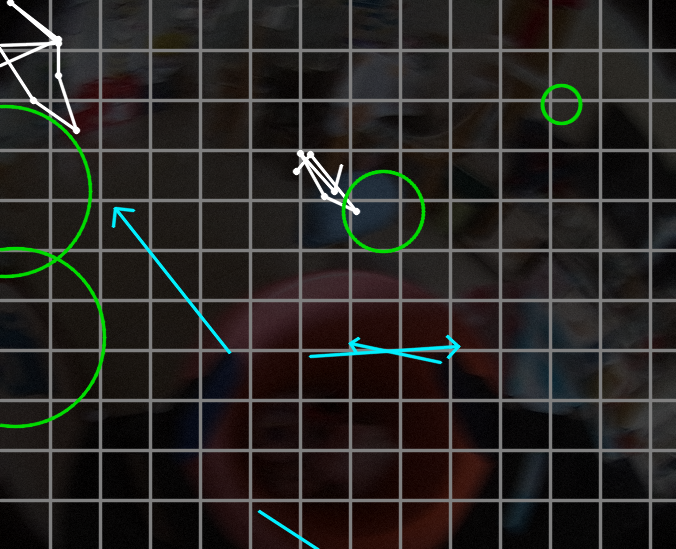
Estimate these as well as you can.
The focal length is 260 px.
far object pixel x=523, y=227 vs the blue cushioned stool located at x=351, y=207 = pixel x=523, y=227
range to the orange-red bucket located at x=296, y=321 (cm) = 19.4
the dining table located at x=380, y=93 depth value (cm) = 88.5
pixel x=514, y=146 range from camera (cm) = 100.5
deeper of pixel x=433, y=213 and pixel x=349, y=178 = pixel x=433, y=213
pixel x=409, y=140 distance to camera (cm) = 107.4
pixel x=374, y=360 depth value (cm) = 25.8
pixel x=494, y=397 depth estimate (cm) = 7.1
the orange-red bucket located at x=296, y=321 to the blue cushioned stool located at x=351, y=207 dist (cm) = 27.3
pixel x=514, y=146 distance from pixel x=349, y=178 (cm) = 120.4
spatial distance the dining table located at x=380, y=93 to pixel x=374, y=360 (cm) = 108.1
